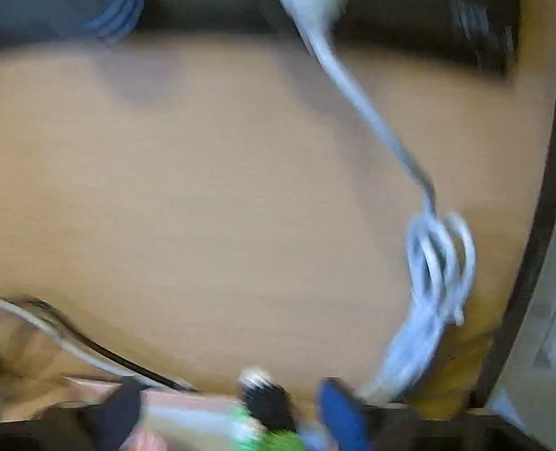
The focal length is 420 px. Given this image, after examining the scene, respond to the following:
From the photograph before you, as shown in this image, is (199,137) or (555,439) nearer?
(555,439)

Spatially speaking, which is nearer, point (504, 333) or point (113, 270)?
point (504, 333)

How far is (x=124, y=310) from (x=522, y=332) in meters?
0.280

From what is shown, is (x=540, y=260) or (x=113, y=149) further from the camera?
(x=113, y=149)

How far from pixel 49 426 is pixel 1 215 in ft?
0.897

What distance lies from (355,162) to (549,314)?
0.506 feet

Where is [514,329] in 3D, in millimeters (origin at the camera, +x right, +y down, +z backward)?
(142, 56, -219)

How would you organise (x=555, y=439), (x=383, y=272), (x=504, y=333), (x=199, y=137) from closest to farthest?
(x=555, y=439), (x=504, y=333), (x=199, y=137), (x=383, y=272)

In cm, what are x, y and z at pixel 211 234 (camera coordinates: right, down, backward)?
(-4.5, 0.6, -28.9)

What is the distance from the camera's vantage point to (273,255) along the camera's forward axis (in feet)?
0.963

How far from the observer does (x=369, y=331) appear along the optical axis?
0.315 meters

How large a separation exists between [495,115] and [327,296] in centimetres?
17.8

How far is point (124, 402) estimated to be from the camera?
0.094m

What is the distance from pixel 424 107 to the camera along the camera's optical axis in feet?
0.844

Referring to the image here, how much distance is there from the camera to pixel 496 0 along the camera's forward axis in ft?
0.711

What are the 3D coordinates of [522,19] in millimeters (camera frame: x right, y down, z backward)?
(168, -146, -231)

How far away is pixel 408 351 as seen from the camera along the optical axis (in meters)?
0.292

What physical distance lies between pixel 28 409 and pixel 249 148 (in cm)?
28.8

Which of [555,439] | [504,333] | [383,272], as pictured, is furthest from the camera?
[383,272]

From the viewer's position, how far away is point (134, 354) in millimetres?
322

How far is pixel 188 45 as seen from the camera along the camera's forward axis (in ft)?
0.804

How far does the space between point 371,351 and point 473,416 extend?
249mm

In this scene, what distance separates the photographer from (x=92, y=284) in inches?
11.83
